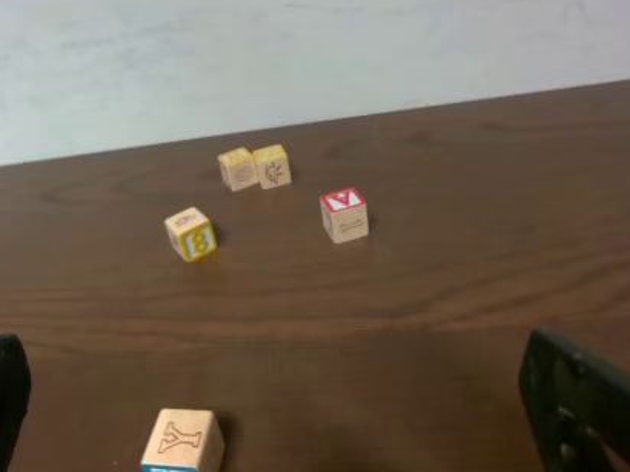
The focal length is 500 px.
**How far does the camera sit from the frog-marked block located at column 188, row 225, in centimeters? Roughly is fine. Digits only.**
40

**Estimate the frog-marked block located at column 188, row 225's real width, not how big it looks in the image. Measure in centimeters. Roughly is fine. Digits only.**
3

